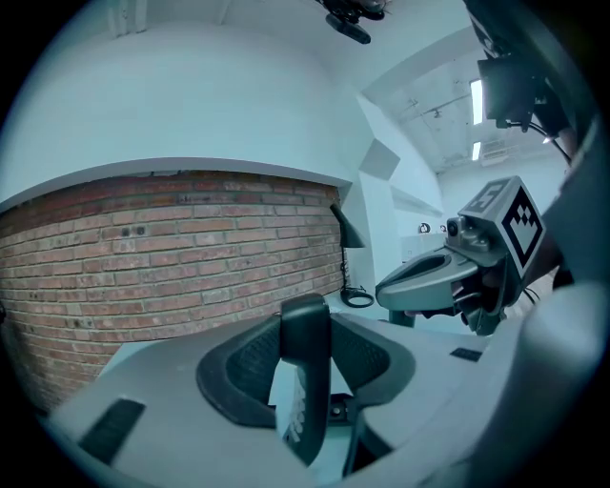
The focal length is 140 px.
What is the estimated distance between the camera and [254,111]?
522 millimetres

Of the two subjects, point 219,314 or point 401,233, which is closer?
point 219,314

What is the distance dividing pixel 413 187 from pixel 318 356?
86.04 inches

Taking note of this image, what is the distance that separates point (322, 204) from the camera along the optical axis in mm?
868

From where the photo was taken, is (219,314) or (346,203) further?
(346,203)

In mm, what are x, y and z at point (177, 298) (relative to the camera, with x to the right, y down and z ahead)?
(-496, 224, 436)

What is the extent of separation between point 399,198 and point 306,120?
1.366 metres

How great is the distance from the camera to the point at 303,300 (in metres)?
0.104

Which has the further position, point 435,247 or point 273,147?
point 435,247

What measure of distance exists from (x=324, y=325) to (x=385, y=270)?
90.9cm

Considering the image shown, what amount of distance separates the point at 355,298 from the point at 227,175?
0.873 metres

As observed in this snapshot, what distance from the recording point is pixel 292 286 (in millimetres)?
711

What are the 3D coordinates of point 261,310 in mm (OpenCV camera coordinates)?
(-196, 317, 616)

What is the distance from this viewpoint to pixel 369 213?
80.7 centimetres

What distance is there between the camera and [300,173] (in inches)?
26.50

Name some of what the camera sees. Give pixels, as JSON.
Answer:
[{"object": "black telephone handset", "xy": [305, 381]}]

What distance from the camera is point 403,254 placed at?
123.3 cm

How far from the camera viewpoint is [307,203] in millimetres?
805
